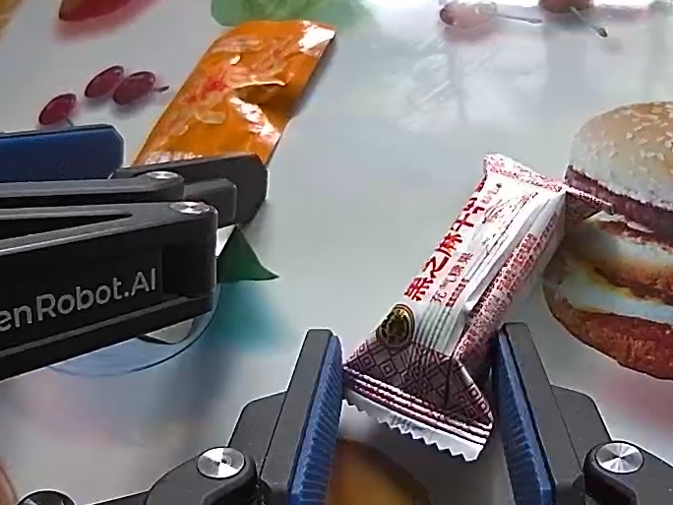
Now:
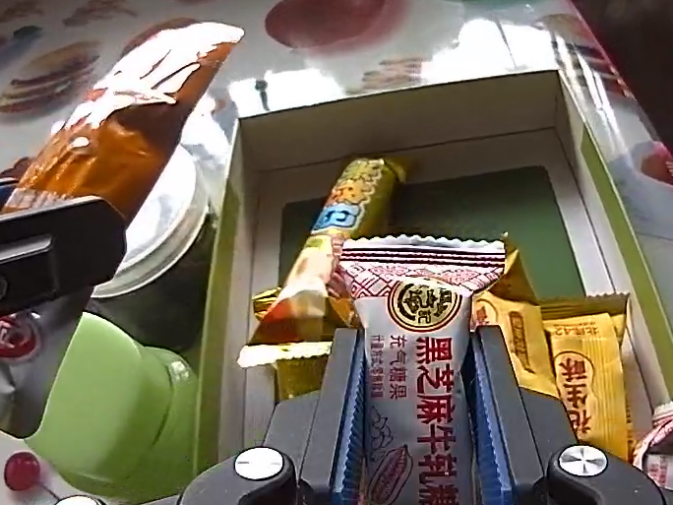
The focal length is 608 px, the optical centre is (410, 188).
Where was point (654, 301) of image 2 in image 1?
out of view
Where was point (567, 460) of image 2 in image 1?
on the gripper
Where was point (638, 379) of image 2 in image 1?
out of view
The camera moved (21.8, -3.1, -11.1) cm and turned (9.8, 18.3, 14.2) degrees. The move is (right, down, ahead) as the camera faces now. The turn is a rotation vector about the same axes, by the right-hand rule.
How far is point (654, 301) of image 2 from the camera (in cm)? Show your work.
Same point in image 1: out of view, so can't triangulate
Depth by eye ≈ 18.0 cm
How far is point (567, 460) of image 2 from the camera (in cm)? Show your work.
Same point in image 1: it moves with the camera, so can't triangulate
Depth by eye ≈ 7.9 cm
